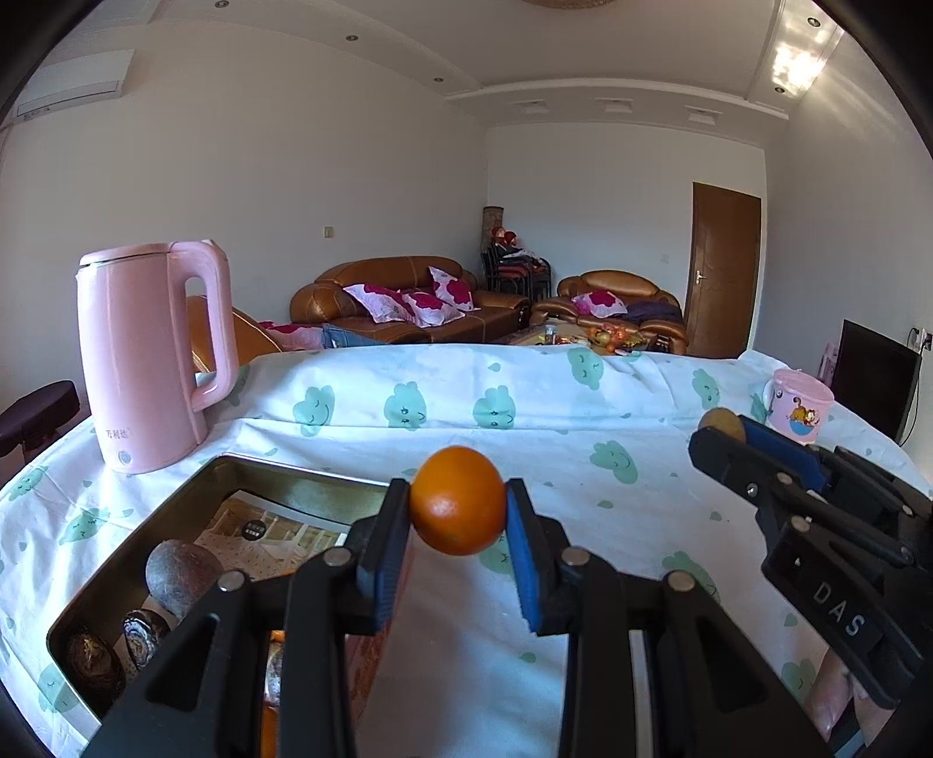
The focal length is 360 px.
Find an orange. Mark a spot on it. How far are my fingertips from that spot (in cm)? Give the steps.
Where the fingertips would meet: at (455, 492), depth ≈ 13.1 cm
Orange: at (458, 490), depth ≈ 10.7 cm
Forward = object depth - fingertip depth = 10.7 - 13.1 = -2.4 cm
Right of the fingertips ≈ 0.1 cm
Down from the fingertips ≈ -0.7 cm
Distance = √(forward² + right² + down²) = √((-2.4)² + 0.1² + (-0.7)²) = 2.5 cm
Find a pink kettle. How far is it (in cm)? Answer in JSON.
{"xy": [163, 390], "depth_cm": 25.5}
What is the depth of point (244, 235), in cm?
182.7
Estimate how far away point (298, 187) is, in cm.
204.7
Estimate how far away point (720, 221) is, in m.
2.841
